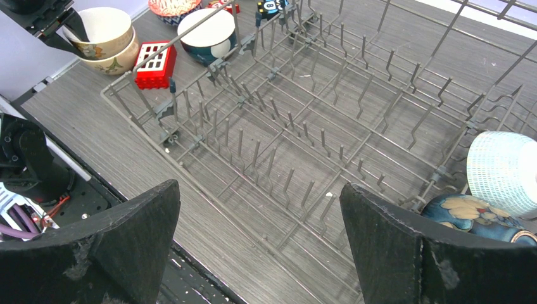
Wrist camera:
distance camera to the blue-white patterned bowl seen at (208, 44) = 49.8cm
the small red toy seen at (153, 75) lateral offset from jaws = 20.5cm to the left
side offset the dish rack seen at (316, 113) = 9.4cm to the right
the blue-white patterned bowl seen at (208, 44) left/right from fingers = 10.0cm to the left
